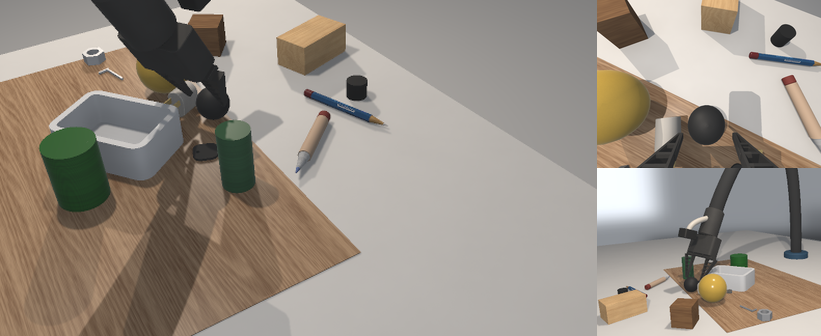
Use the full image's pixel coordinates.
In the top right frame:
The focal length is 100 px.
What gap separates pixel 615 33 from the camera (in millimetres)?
134

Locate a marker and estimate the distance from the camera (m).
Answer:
(803, 109), 0.133 m

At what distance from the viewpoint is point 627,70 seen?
0.146 m

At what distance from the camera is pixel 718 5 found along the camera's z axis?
0.137 meters

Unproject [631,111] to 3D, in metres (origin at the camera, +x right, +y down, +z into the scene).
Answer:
(-0.064, 0.023, 0.086)

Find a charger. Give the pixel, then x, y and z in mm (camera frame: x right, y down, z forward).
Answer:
(666, 130), at (-39, 43, 97)

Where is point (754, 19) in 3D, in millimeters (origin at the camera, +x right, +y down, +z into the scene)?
(82, -115, 187)

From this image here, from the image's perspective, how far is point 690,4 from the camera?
0.188 m

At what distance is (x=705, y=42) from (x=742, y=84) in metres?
0.088

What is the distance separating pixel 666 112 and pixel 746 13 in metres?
0.213

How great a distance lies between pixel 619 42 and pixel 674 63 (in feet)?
0.262

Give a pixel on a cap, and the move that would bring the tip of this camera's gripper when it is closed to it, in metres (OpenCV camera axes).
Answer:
(783, 35), offset (0.110, -0.120, 0.053)

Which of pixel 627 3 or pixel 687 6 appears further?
pixel 687 6

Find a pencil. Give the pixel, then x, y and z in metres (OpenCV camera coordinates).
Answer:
[783,59], at (0.111, -0.037, 0.157)

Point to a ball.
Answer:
(706,125)

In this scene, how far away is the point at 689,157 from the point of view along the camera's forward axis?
121 mm

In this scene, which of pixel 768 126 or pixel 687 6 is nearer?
pixel 768 126

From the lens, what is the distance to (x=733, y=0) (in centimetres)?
14.1

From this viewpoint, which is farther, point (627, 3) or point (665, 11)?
point (665, 11)

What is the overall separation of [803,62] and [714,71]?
5.32 inches

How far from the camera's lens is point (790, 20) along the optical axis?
0.630ft

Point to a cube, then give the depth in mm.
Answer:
(619,23), 125 mm

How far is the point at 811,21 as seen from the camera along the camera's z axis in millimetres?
195
